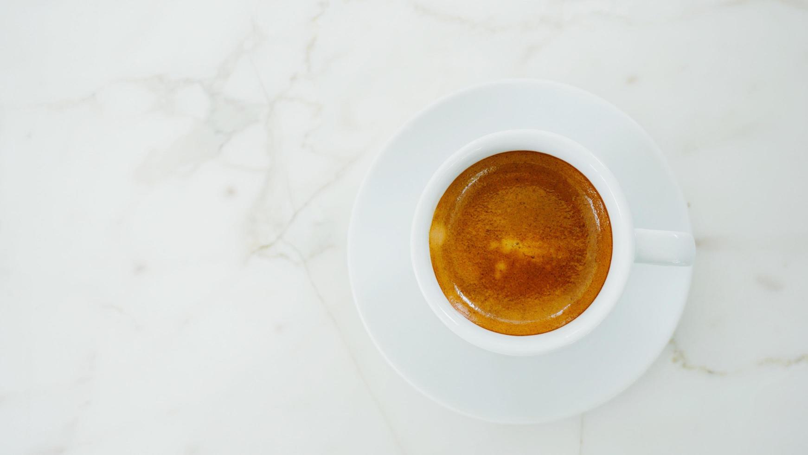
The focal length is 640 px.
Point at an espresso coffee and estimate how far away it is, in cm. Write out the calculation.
Position in the image: (521, 243)
Edge pixels: (513, 333), (529, 152)
Apparent size = sqrt((529 - 513)^2 + (333 - 152)^2) = 182 px
Physical size: about 6.2 cm
Distance from the camera = focal length * physical size / apparent size = 640 * 6.2 / 182 = 21.8 cm
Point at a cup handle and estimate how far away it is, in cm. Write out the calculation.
Position in the image: (663, 247)
Edge pixels: (635, 244), (695, 250)
Apparent size = sqrt((695 - 635)^2 + (250 - 244)^2) = 60 px
Physical size: about 1.8 cm
Distance from the camera = focal length * physical size / apparent size = 640 * 1.8 / 60 = 19.2 cm
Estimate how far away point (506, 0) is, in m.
0.26
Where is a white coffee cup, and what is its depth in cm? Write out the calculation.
Position in the image: (621, 241)
Edge pixels: (413, 238), (694, 243)
Apparent size = sqrt((694 - 413)^2 + (243 - 238)^2) = 281 px
Physical size: about 8.6 cm
Distance from the camera = focal length * physical size / apparent size = 640 * 8.6 / 281 = 19.6 cm
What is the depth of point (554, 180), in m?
0.22
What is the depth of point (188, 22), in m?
0.27
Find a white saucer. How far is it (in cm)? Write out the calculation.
Position in the image: (474, 364)
Edge pixels: (489, 85), (535, 422)
Apparent size = sqrt((535 - 489)^2 + (422 - 85)^2) = 340 px
Physical size: about 11.9 cm
Distance from the camera = focal length * physical size / apparent size = 640 * 11.9 / 340 = 22.4 cm
